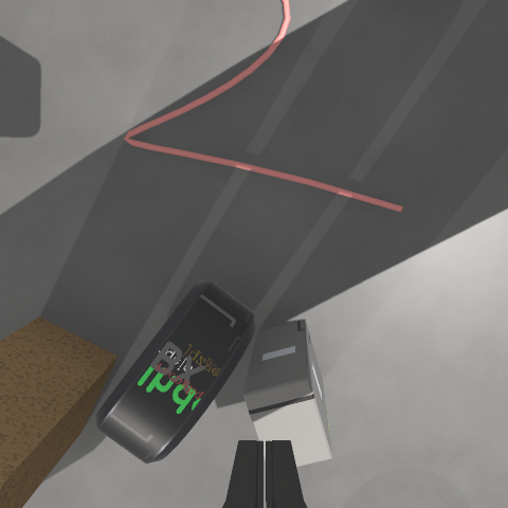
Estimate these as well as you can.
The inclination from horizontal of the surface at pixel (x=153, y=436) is 17 deg.
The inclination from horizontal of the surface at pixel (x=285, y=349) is 90 deg.
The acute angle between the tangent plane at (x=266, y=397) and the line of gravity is 89 deg.
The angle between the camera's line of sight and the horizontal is 79 deg.
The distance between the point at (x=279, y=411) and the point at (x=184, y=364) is 43 mm.
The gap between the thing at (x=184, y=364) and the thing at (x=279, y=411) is 7 mm.
